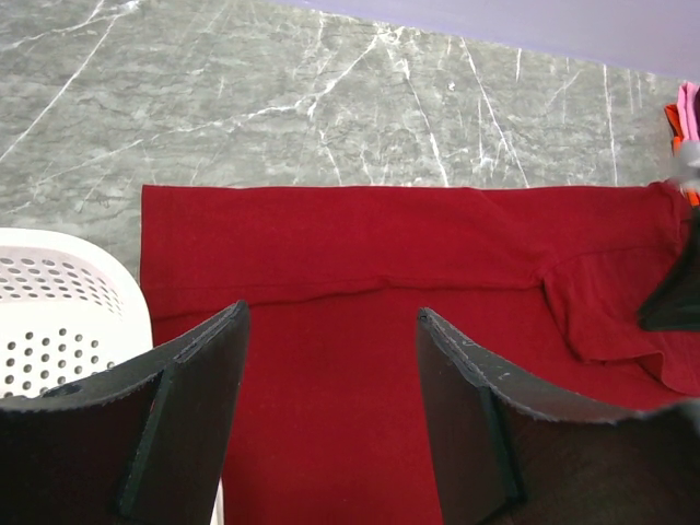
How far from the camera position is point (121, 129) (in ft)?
1.288

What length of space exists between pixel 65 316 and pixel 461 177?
400 mm

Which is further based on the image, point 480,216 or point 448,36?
point 448,36

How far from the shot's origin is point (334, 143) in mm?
450

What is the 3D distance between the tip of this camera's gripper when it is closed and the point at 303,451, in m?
0.228

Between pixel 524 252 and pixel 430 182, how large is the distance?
4.93 inches

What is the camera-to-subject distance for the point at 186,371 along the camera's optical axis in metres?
0.094

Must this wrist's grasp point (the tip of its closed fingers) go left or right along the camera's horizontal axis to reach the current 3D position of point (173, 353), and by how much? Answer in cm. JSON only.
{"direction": "left", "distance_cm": 3.4}

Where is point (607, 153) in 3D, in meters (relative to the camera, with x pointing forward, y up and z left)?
(0.562, 0.148, -0.344)

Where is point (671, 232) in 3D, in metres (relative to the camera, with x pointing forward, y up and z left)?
(0.523, 0.041, -0.399)

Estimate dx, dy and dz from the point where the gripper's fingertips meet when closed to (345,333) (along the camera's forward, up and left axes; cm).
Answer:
(22.8, -4.2, -0.3)

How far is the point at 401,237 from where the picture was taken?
42.4 centimetres

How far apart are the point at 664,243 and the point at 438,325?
20.99 inches

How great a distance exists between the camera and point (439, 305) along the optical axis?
41.1cm

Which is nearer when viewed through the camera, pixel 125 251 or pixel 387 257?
pixel 125 251

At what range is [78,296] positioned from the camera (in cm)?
31.6

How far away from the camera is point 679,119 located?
0.599m

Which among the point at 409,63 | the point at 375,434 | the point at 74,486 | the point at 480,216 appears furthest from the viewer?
the point at 409,63

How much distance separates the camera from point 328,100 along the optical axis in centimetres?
47.0

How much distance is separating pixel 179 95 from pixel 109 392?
416 millimetres

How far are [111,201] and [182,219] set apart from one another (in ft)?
0.203

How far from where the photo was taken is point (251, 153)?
420 millimetres

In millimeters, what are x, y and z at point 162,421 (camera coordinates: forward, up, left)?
(83, -30, 36)

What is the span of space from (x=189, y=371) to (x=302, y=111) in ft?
1.330

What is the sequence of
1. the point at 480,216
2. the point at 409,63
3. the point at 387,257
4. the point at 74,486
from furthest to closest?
the point at 409,63 > the point at 480,216 > the point at 387,257 > the point at 74,486

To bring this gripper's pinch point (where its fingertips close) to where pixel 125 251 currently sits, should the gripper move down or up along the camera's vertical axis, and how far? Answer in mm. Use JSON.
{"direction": "up", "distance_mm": 30}

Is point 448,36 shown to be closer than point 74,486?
No
